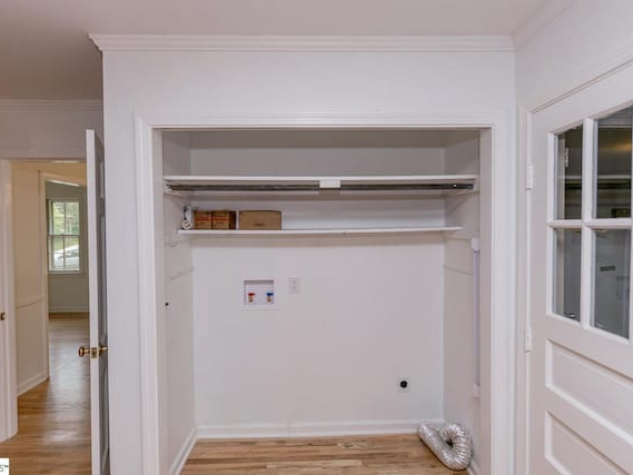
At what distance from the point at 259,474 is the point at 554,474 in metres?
1.65

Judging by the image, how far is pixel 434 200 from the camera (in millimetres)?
3004

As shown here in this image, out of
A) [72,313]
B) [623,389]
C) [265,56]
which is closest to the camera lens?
[623,389]

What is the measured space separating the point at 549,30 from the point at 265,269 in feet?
7.05

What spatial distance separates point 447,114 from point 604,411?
4.64 ft

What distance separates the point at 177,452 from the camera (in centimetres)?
260

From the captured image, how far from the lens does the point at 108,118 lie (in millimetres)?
2042

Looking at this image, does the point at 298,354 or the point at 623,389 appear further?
the point at 298,354

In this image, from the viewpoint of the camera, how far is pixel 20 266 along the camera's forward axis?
13.9 feet

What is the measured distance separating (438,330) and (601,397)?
1.56m

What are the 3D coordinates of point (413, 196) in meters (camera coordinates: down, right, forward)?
(-0.29, 0.69, 2.99)

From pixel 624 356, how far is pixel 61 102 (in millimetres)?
3650

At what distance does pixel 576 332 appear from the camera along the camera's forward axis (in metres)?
1.63

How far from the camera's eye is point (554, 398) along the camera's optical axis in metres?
1.79

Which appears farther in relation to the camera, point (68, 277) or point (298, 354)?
point (68, 277)

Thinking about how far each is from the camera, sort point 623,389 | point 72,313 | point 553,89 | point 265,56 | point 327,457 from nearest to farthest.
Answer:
point 623,389 → point 553,89 → point 265,56 → point 327,457 → point 72,313

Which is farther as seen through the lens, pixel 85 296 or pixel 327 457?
pixel 85 296

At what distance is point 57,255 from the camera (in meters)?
7.88

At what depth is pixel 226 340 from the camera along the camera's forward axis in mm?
3027

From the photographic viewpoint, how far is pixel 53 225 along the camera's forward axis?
7857 millimetres

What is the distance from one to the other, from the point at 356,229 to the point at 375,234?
0.20m

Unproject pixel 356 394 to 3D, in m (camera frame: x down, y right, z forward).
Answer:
(1.15, 0.29, 3.06)

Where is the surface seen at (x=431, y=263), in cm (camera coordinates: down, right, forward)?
(19, 83, 303)
